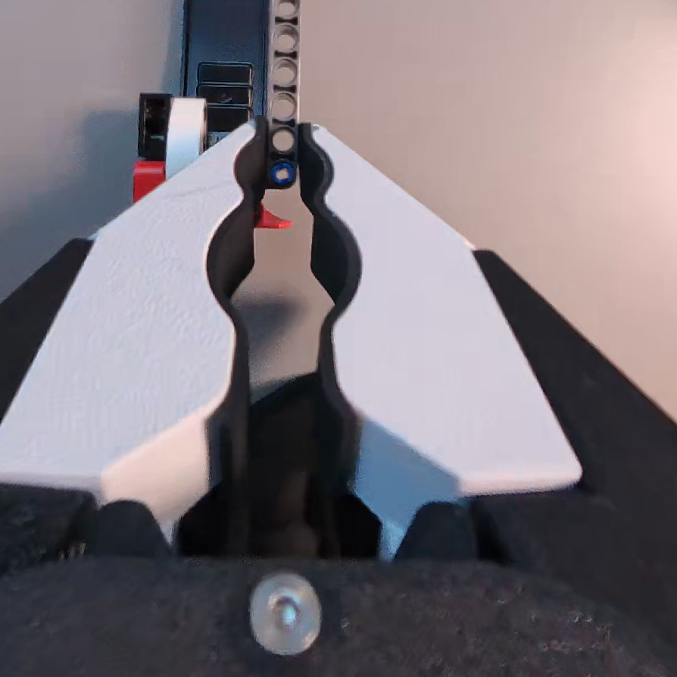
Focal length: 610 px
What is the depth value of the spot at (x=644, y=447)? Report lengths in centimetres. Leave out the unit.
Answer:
7.4
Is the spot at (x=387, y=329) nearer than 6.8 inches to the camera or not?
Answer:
Yes
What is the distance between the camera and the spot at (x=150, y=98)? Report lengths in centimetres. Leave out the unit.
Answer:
13.9
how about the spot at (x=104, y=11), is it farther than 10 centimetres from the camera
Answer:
Yes
